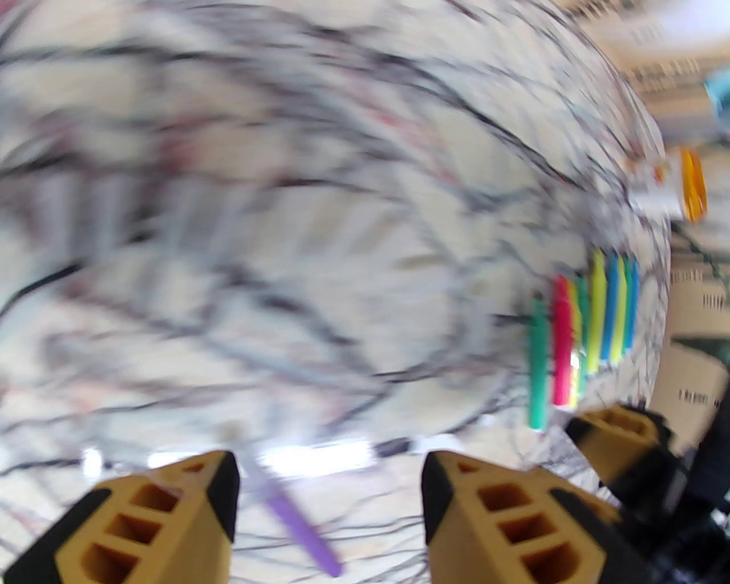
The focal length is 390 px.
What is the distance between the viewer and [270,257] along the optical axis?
172 millimetres

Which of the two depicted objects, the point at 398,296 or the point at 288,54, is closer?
the point at 288,54

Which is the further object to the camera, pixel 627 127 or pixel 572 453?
pixel 627 127

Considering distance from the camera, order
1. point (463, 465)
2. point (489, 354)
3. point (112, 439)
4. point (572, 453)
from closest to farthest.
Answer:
point (463, 465) → point (112, 439) → point (489, 354) → point (572, 453)

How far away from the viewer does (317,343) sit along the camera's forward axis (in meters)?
0.184

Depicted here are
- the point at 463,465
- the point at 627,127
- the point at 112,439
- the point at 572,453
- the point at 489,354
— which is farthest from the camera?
the point at 627,127

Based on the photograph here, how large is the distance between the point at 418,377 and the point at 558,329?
5.79 inches

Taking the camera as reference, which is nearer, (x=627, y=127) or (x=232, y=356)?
(x=232, y=356)

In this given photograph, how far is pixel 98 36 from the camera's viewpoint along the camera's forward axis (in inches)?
4.90

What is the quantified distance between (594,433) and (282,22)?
0.287 meters

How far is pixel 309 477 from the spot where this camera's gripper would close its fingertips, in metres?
0.115

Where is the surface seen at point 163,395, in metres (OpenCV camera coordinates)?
(-0.076, 0.052, 0.154)

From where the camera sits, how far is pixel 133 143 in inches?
5.54

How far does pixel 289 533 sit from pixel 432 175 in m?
0.225

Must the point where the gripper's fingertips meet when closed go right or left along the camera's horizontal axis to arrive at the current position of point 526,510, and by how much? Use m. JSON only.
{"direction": "right", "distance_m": 0.043}

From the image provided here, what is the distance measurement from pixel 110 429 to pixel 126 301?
0.203 ft

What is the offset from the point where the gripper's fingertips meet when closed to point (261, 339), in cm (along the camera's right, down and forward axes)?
(-2.7, -1.9, 8.1)

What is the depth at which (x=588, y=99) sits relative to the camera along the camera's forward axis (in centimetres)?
30.1

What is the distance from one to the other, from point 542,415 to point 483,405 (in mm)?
71

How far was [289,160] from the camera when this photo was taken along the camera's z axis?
0.172m

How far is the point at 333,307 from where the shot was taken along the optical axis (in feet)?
0.613

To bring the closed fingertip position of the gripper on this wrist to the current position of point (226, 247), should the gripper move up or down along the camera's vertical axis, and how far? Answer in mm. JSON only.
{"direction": "up", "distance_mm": 60}

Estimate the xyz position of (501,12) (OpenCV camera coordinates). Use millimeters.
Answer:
(147, -230, 236)

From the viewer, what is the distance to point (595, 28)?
0.325m

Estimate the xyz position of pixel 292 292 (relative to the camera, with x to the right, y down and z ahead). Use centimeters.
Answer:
(-1.8, 0.6, 17.7)

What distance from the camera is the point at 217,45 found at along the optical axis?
15.1 cm

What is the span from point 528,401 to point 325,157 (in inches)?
9.61
